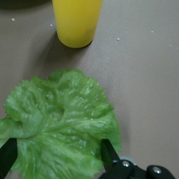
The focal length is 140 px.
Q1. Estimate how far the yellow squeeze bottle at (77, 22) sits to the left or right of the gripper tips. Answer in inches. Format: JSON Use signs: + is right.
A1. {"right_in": 0.7}

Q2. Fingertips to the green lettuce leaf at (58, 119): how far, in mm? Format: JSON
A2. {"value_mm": 40}

